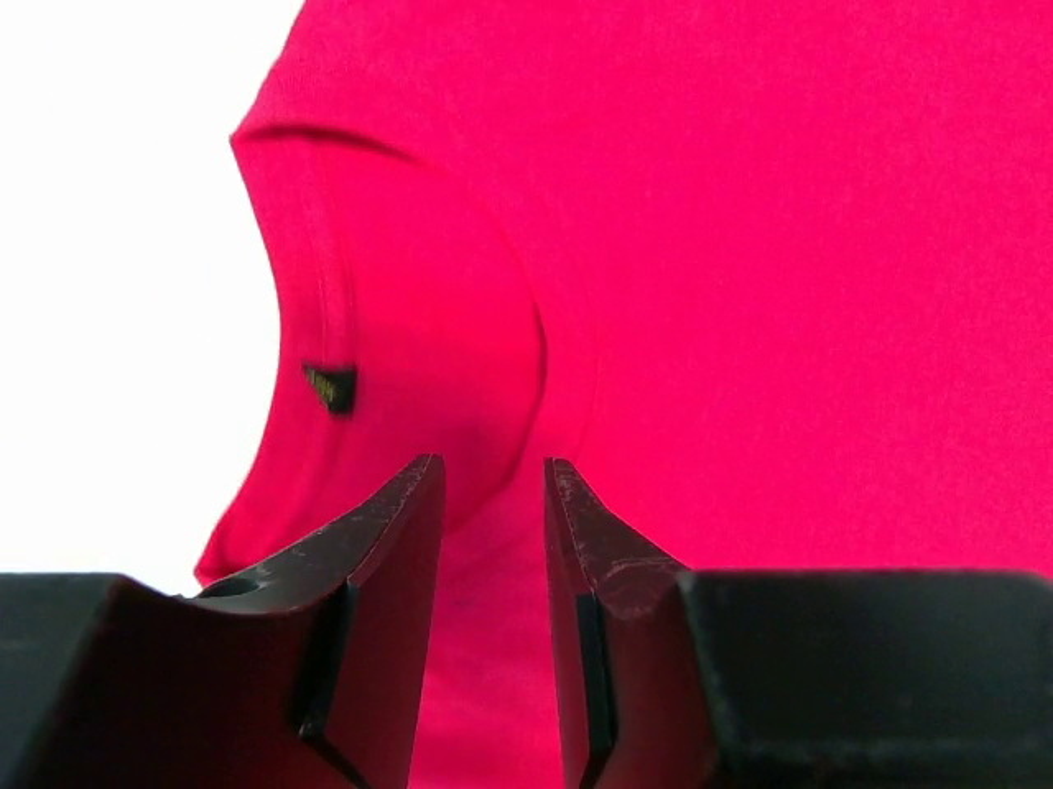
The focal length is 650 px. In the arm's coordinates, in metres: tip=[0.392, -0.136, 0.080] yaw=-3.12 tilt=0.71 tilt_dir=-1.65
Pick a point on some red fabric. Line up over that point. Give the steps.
Red fabric: at (714, 253)
Where the gripper would land: (483, 415)
Gap right in the image ≈ 0.075 m
Gap up in the image ≈ 0.052 m
Image right, in the arm's axes = (cos(yaw), sin(yaw)) = (cos(-3.12), sin(-3.12)) = (-1.000, -0.022)
Image up, in the arm's axes = (-sin(yaw), cos(yaw)) = (0.022, -1.000)
Move = gap right · image right + gap up · image up = 0.075 · (-1.000, -0.022) + 0.052 · (0.022, -1.000) = (-0.074, -0.054) m
Goal = tip + move = (0.392, -0.136) + (-0.074, -0.054) = (0.318, -0.190) m
Distance to move = √((-0.074)² + (-0.054)²) = 0.092 m
Already lined up (within 0.02 m)? 0.092 ≥ 0.02, so no
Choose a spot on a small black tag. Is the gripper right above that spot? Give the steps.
Small black tag: at (334, 385)
Where the gripper would land: (483, 415)
Gap right in the image ≈ -0.048 m
Gap up in the image ≈ 0.011 m
Image right, in the arm's axes = (cos(yaw), sin(yaw)) = (cos(-3.12), sin(-3.12)) = (-1.000, -0.022)
Image up, in the arm's axes = (-sin(yaw), cos(yaw)) = (0.022, -1.000)
Move = gap right · image right + gap up · image up = -0.048 · (-1.000, -0.022) + 0.011 · (0.022, -1.000) = (0.048, -0.010) m
Goal = tip + move = (0.392, -0.136) + (0.048, -0.010) = (0.440, -0.146) m
Distance to move = √(0.048² + (-0.010)²) = 0.049 m
Lined up (within 0.02 m)? 0.049 ≥ 0.02, so no
